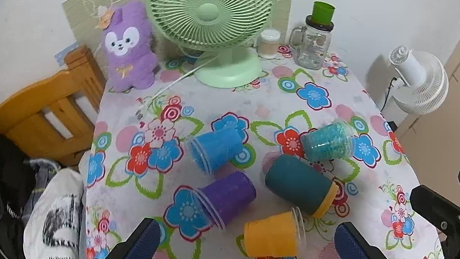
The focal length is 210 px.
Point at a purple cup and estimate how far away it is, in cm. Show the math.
Location: (229, 195)
Edge pixels: (205, 211), (251, 182)
Size in the image = √((251 − 205)² + (211 − 182)²) = 54 px
Actual size ≈ 7.9 cm
Distance = focal length × actual size / size in the image = 210 × 7.9 / 54 = 30.7 cm
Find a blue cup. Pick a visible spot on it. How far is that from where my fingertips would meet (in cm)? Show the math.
Where the fingertips would meet: pixel (245, 214), depth ≈ 13.1 cm
Blue cup: pixel (214, 148), depth ≈ 32.1 cm
Ahead = object depth − fingertip depth = 32.1 − 13.1 = 19.0 cm
Right of the fingertips ≈ -4.8 cm
Down from the fingertips ≈ -5.1 cm
Total distance = √(ahead² + right² + down²) = √(19.0² + (-4.8)² + (-5.1)²) = 20.2 cm
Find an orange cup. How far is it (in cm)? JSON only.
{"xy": [278, 235], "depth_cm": 25.8}
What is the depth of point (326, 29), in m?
0.40
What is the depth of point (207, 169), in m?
0.33
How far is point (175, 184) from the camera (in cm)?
35.4
